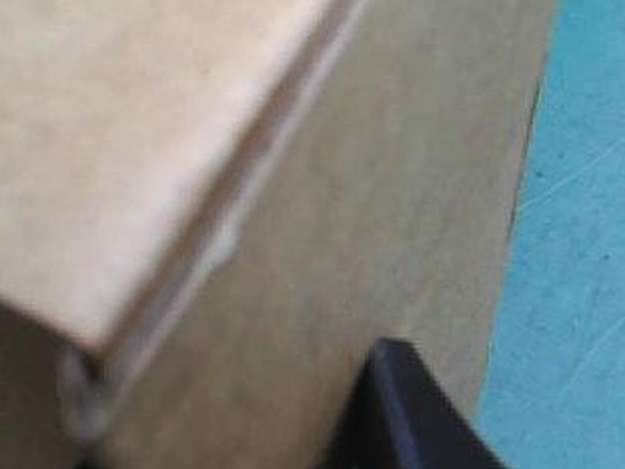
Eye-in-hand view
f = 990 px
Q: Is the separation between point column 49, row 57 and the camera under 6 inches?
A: Yes
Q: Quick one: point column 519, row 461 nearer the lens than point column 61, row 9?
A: No
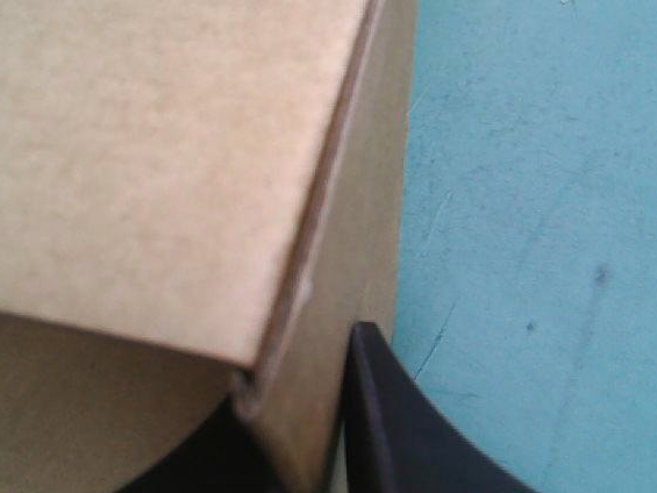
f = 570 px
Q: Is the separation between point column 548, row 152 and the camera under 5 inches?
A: No
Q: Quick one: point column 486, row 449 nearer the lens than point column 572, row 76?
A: Yes
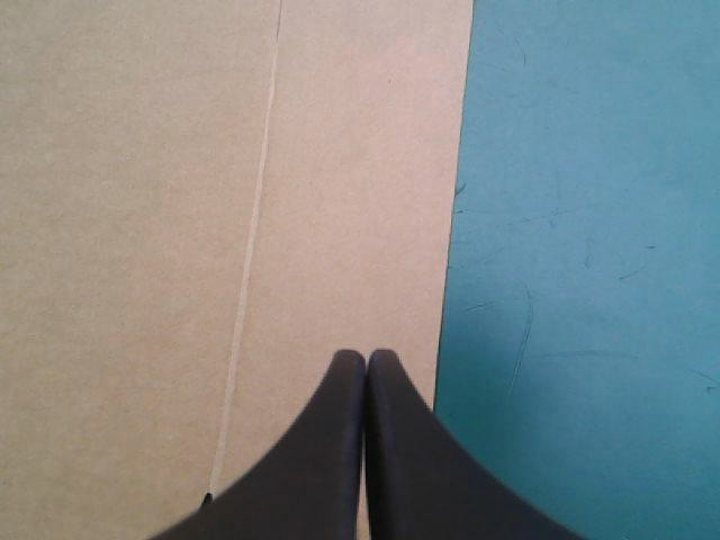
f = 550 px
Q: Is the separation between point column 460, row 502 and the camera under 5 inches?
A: Yes
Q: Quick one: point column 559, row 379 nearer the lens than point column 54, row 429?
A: Yes
